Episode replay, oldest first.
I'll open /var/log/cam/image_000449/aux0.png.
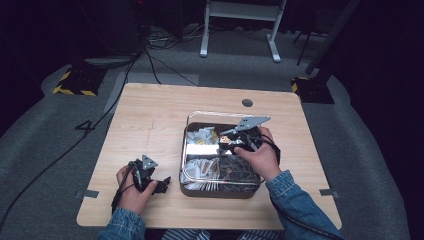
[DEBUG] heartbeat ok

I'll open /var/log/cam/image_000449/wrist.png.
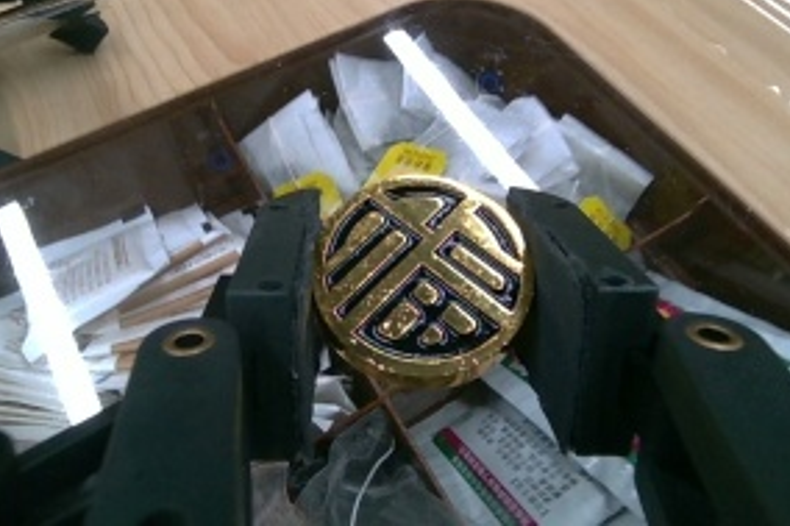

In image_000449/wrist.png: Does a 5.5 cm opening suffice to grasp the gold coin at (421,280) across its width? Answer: yes
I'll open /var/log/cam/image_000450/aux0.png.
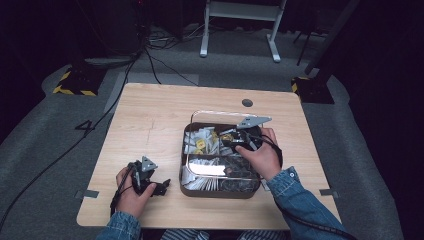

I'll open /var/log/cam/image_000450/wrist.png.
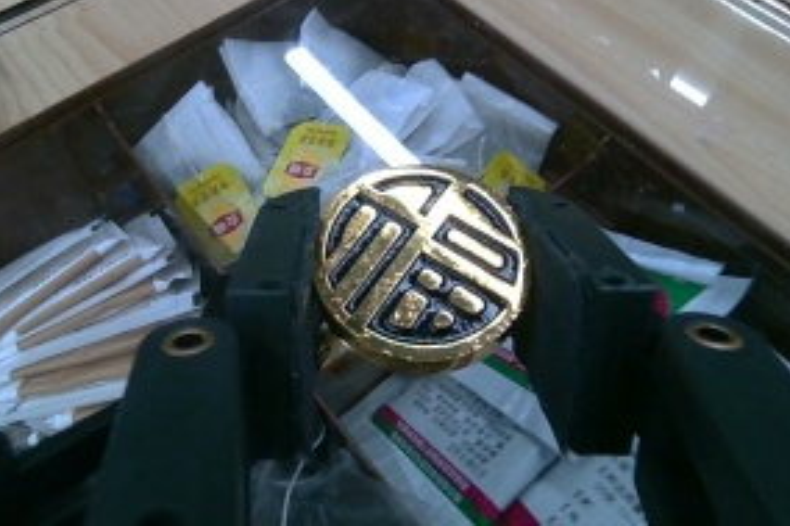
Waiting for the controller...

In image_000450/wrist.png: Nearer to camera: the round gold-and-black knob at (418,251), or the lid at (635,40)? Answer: the round gold-and-black knob
